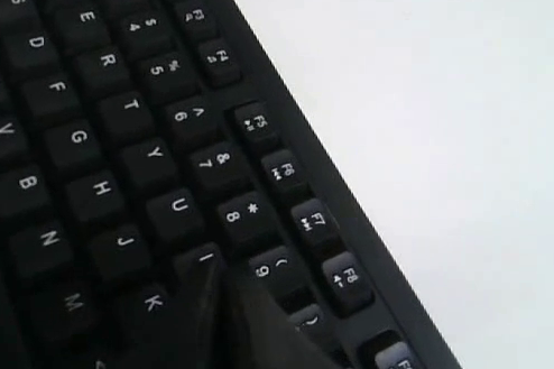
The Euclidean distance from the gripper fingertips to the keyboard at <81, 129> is 8 centimeters.
